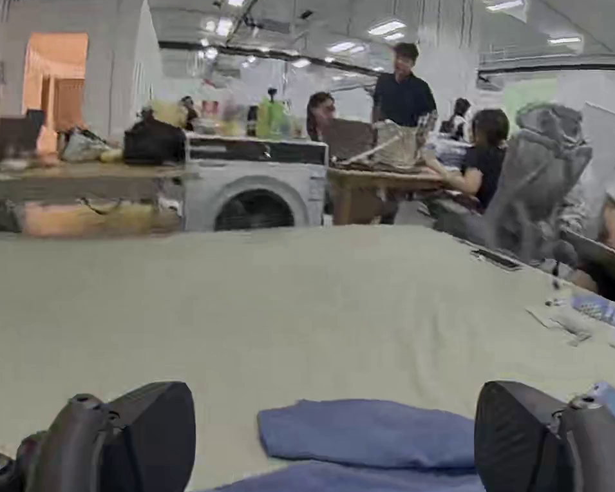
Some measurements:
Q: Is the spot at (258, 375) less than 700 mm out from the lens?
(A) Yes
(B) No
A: A
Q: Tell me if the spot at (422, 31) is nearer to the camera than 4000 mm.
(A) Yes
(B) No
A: B
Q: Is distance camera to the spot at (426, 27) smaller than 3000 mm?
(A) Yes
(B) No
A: B
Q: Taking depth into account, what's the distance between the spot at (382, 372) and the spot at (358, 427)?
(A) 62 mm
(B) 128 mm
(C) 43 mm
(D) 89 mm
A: B
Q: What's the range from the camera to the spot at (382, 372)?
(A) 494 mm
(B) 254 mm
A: A
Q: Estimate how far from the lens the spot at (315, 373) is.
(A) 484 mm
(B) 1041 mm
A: A
